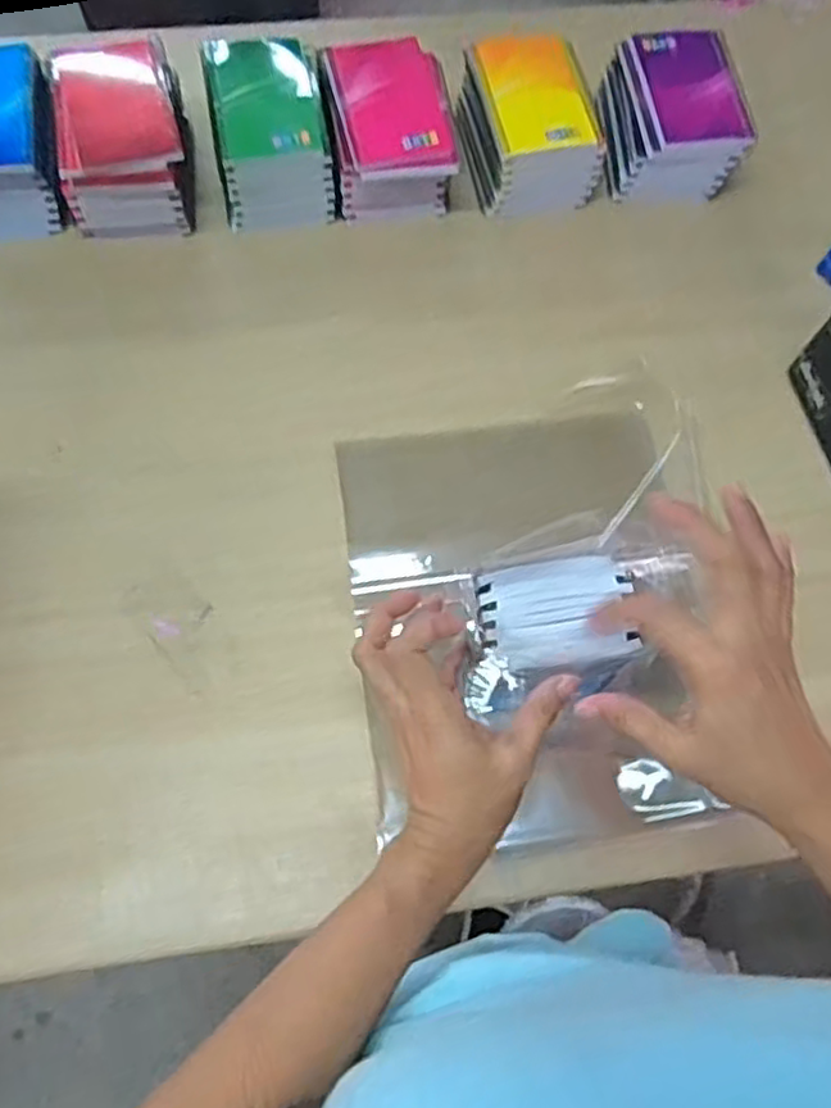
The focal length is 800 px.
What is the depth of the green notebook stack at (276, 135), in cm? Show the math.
Endpoints: (254, 38), (285, 228)
True size ≈ 16.9 cm
Size in pixels = √((285 − 254)² + (228 − 38)²) = 193 px
Depth = focal length × true size / size in pixels = 800 × 16.9 / 193 = 70.1 cm
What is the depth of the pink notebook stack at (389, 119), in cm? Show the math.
Endpoints: (376, 41), (404, 218)
True size ≈ 15.5 cm
Size in pixels = √((404 − 376)² + (218 − 41)²) = 179 px
Depth = focal length × true size / size in pixels = 800 × 15.5 / 179 = 69.3 cm
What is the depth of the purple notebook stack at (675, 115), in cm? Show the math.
Endpoints: (675, 30), (675, 201)
True size ≈ 15.6 cm
Size in pixels = 201 − 30 = 171 px
Depth = focal length × true size / size in pixels = 800 × 15.6 / 171 = 73.0 cm
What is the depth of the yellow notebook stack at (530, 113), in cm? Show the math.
Endpoints: (530, 33), (530, 215)
True size ≈ 16.2 cm
Size in pixels = 215 − 33 = 182 px
Depth = focal length × true size / size in pixels = 800 × 16.2 / 182 = 71.2 cm
